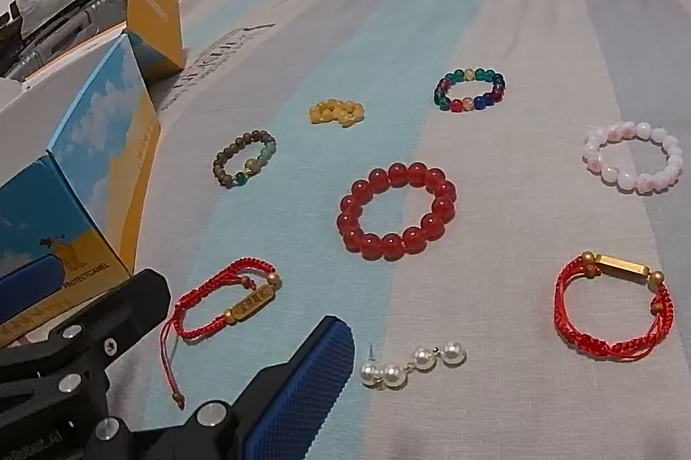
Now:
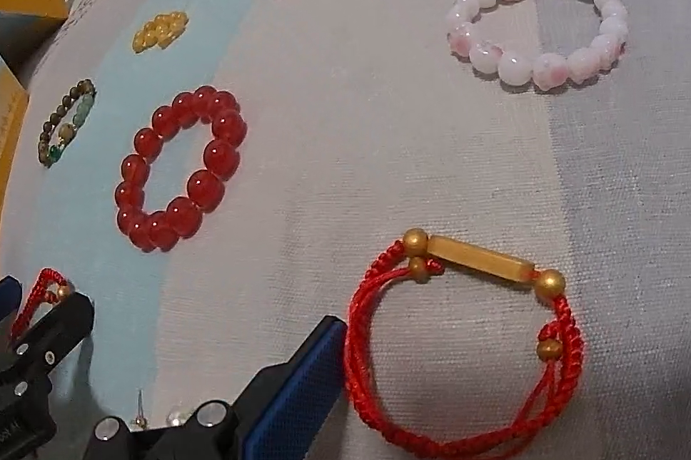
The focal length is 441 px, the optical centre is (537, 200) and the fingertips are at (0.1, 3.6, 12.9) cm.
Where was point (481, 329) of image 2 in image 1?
[620, 299]
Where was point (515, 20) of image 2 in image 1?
[618, 152]
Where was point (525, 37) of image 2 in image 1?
[626, 163]
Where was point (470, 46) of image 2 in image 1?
[601, 166]
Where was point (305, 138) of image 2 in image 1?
[501, 205]
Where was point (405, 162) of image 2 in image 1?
[567, 222]
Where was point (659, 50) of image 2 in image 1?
out of view
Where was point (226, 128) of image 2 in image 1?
[446, 192]
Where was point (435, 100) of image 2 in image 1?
[581, 193]
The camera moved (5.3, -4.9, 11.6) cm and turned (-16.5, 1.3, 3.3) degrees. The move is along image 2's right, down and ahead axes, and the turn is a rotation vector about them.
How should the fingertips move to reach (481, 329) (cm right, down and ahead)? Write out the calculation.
Match in image 1: (620, 299)
Lens distortion: small
With the camera's turn undone = (620, 299) rotated by (16.5, -1.3, -3.3) degrees = (610, 166)
Shift in y = 166 - 329 = -163 px
Pixels from centre = 166 - 200 = -34 px
Depth = (focal length * move down - pixels from centre * move ahead) / shift = (441 * (-4.9) - (-34) * 11.6) / (-163) = (-2160.9 - (-394.4)) / (-163) = -1766.5 / (-163) = 10.8 cm
Right of the camera = (x - centre x) * depth / focal length = (481 - 537) * 10.8 / 441 = -1.4 cm
Down from the camera = (y - centre y) * depth / focal length = (329 - 200) * 10.8 / 441 = 3.2 cm
From the fingertips = (right, down, depth) - fingertips = (-1.4, 3.2, 10.8) - (0.1, 3.6, 12.9) = (-1.5, -0.4, -2.1) cm
Between the fingers? yes
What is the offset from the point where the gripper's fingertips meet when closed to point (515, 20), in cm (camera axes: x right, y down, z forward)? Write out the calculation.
Match in image 1: (618, 152)
Lens distortion: small
With the camera's turn undone = (618, 152) rotated by (16.5, -1.3, -3.3) degrees = (607, 11)
Shift in x = 607 - 515 = 92 px
Pixels from centre = 607 - 537 = 70 px
Depth = (focal length * move right - pixels from centre * move ahead) / shift = (441 * 5.3 - 70 * 11.6) / 92 = (2337.3 - 812) / 92 = 1525.3 / 92 = 16.6 cm
Right of the camera ≈ -0.9 cm
Down from the camera ≈ -7.2 cm
From the fingertips = (right, down, depth) - fingertips = (-0.9, -7.2, 16.6) - (0.1, 3.6, 12.9) = (-1.0, -10.8, 3.7) cm
Between the fingers? no
